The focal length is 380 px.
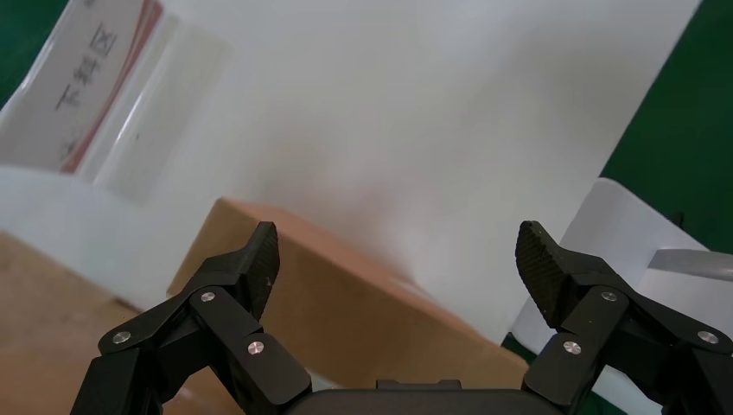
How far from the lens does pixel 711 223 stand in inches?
47.14

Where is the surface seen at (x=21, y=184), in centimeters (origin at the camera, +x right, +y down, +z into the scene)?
(-33.1, -2.6, 35.6)

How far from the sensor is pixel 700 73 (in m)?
1.16

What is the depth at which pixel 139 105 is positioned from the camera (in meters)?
0.37

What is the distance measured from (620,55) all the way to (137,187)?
590 millimetres

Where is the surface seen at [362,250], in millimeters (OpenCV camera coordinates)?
(-6, 44, 431)

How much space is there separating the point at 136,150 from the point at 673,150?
1405 millimetres

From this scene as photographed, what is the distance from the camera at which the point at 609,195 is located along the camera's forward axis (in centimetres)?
85.8

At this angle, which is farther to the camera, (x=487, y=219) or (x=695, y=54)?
(x=695, y=54)

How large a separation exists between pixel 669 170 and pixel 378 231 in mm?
1157

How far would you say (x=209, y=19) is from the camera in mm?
382

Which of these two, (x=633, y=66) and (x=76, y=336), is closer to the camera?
(x=76, y=336)

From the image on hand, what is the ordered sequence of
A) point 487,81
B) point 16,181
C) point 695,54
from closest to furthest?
point 16,181 < point 487,81 < point 695,54

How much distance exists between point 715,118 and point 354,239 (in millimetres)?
1362

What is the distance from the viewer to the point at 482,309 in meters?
0.46

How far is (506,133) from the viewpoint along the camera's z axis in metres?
0.46

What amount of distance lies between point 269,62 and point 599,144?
0.41 meters

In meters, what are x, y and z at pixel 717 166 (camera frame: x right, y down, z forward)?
(1.108, -0.145, 1.183)

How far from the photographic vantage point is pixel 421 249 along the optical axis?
446 mm

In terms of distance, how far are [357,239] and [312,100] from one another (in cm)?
16.1

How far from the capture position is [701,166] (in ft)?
3.81

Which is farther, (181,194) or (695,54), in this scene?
(695,54)

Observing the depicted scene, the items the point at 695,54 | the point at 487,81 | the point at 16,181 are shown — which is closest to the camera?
the point at 16,181
